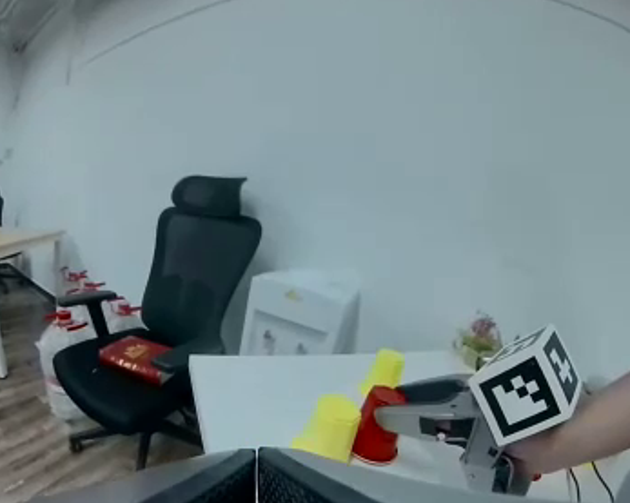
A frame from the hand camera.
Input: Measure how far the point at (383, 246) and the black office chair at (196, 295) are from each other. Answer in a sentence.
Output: The estimated distance from the black office chair at (196, 295) to the point at (383, 246) is 0.730 m.
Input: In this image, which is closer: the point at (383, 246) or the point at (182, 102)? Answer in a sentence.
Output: Out of the point at (383, 246) and the point at (182, 102), closest to the camera is the point at (383, 246).
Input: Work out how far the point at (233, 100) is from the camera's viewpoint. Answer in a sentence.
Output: The camera depth at the point at (233, 100) is 1.206 m.
